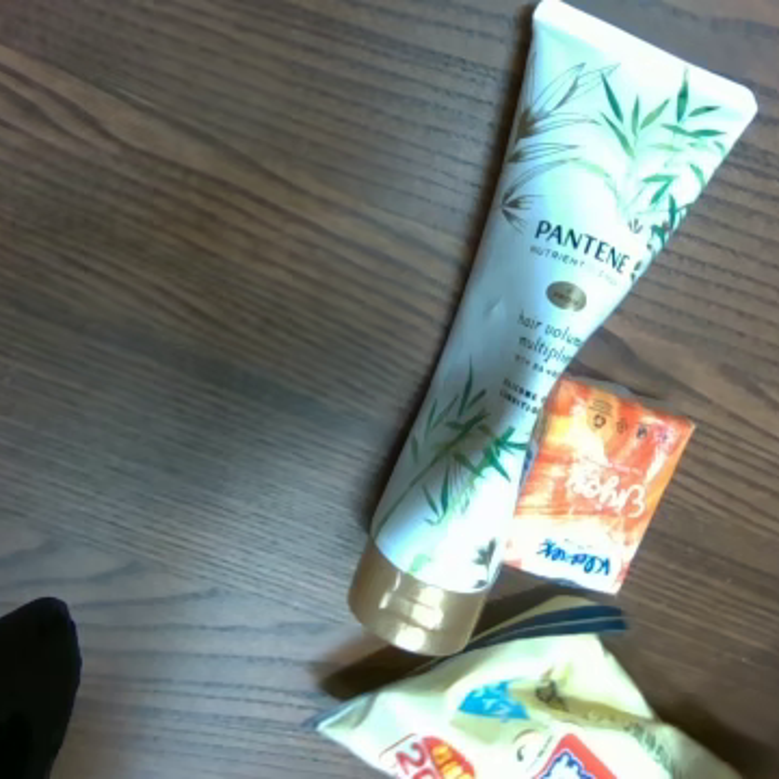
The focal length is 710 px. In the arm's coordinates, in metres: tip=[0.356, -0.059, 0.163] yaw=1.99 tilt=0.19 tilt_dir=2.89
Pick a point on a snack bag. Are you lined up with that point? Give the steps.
Snack bag: pixel (606, 442)
Going straight down, the gripper lands at: (374, 344)
Offset right in the image ≈ 0.080 m
Offset up in the image ≈ -0.030 m
Image right, in the arm's axes = (cos(yaw), sin(yaw)) = (cos(1.99), sin(1.99)) = (-0.407, 0.913)
Image up, in the arm's axes = (-sin(yaw), cos(yaw)) = (-0.913, -0.407)
Move = offset right × image right + offset up × image up = 0.080 × (-0.407, 0.913) + (-0.030) × (-0.913, -0.407) = (-0.005, 0.085) m
Goal = tip + move = (0.356, -0.059) + (-0.005, 0.085) = (0.351, 0.026) m
Distance to move = √((-0.005)² + 0.085²) = 0.085 m
Lined up (within 0.02 m)? 0.085 ≥ 0.02, so no
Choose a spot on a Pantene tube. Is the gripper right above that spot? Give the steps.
Pantene tube: pixel (630, 120)
Going straight down, the gripper lands at: (374, 344)
Offset right in the image ≈ 0.078 m
Offset up in the image ≈ 0.076 m
Image right, in the arm's axes = (cos(yaw), sin(yaw)) = (cos(1.99), sin(1.99)) = (-0.407, 0.913)
Image up, in the arm's axes = (-sin(yaw), cos(yaw)) = (-0.913, -0.407)
Move = offset right × image right + offset up × image up = 0.078 × (-0.407, 0.913) + 0.076 × (-0.913, -0.407) = (-0.101, 0.040) m
Goal = tip + move = (0.356, -0.059) + (-0.101, 0.040) = (0.255, -0.019) m
Distance to move = √((-0.101)² + 0.040²) = 0.109 m
Lined up (within 0.02 m)? 0.109 ≥ 0.02, so no
